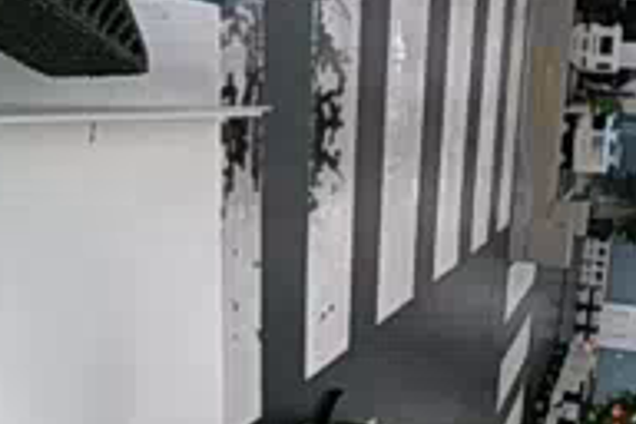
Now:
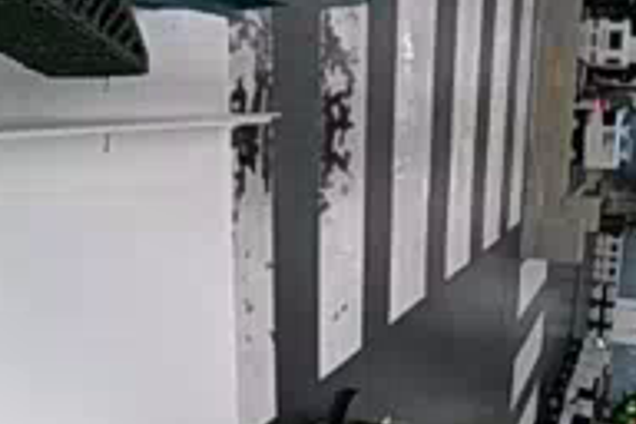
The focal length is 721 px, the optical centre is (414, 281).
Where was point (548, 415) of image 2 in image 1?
[533, 418]
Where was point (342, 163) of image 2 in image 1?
[332, 163]
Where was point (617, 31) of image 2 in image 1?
[608, 36]
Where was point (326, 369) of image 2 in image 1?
[312, 369]
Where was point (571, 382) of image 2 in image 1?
[557, 385]
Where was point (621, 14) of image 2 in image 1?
[612, 20]
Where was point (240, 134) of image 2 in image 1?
[229, 129]
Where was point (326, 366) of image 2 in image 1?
[312, 365]
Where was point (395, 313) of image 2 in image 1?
[383, 313]
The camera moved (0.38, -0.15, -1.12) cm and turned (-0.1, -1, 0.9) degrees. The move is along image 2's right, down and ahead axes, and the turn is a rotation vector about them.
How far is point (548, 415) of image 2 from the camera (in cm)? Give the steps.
In image 1: (533, 418)
Lens distortion: small
With the camera's turn undone = (533, 418) rotated by (0.1, 1, -0.9) degrees = (548, 415)
Disparity in x = 548 - 548 = 0 px, too small to triangulate
Depth by eye ≈ 974.3 cm
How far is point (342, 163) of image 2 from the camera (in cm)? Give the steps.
In image 1: (332, 163)
Lens distortion: small
With the camera's turn undone = (332, 163) rotated by (0.1, 1, -0.9) degrees = (343, 163)
Disparity in x = 343 - 342 = 1 px, too small to triangulate
Depth by eye ≈ 263.1 cm
